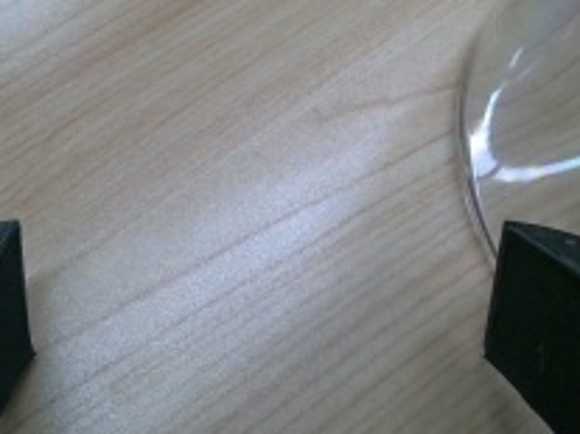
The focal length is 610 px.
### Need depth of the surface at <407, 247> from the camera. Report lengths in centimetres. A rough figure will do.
12

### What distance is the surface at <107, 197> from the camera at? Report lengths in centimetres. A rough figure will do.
11

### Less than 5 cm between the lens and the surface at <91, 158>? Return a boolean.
false

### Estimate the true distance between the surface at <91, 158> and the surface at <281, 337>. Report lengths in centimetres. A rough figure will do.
5

